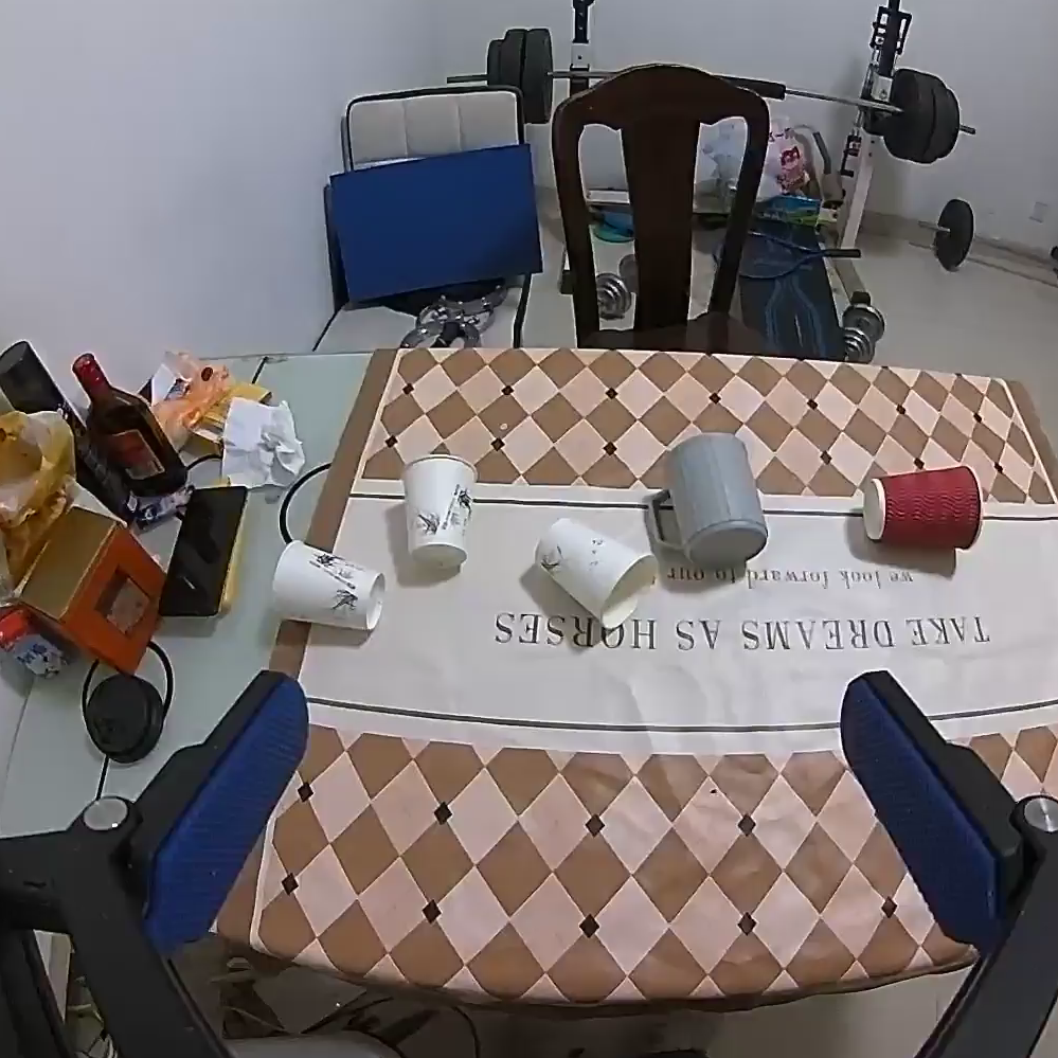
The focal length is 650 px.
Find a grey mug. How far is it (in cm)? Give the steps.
Location: (714, 500)
Edges: (683, 441), (720, 567)
Size in pixels = √((720 - 683)² + (567 - 441)²) = 131 px
Physical size ≈ 12.0 cm
Depth = focal length · physical size / size in pixels = 650 · 12.0 / 131 = 59.5 cm
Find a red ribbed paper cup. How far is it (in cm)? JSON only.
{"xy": [925, 509], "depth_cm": 55.7}
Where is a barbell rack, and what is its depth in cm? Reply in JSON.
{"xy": [879, 107], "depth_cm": 167.6}
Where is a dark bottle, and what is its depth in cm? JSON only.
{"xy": [127, 446], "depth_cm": 59.2}
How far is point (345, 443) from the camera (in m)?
0.70
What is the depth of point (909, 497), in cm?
56.3
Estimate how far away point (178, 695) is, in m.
0.51
